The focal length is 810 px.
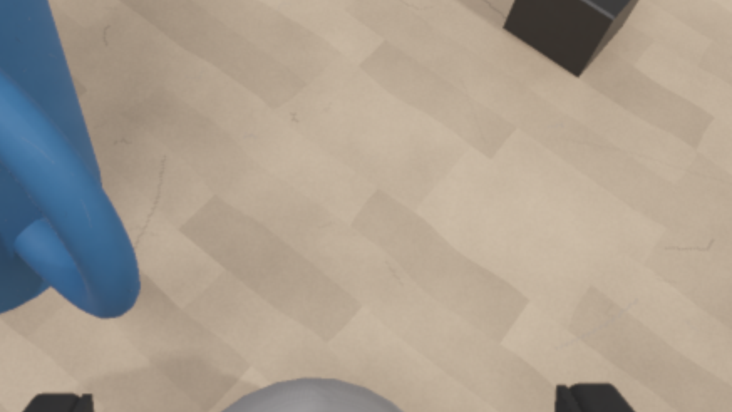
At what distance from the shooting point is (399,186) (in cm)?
22.9

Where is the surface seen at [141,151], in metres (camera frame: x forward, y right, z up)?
(0.223, -0.063, 0.015)

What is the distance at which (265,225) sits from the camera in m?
0.217

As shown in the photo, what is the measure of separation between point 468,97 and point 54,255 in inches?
5.13

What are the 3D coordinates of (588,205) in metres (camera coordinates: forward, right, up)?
(0.234, 0.064, 0.000)

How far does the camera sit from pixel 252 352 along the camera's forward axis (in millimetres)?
201

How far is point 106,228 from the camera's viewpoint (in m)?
0.128

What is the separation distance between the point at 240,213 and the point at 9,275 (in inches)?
2.40

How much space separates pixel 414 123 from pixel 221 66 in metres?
0.060

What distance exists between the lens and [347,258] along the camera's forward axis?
8.51 inches

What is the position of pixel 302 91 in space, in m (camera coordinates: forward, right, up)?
(0.239, -0.019, 0.034)

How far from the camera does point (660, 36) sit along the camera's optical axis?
0.268 metres

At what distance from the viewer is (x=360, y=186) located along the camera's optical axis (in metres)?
0.227

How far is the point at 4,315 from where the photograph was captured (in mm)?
196

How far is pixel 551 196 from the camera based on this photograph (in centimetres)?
23.4
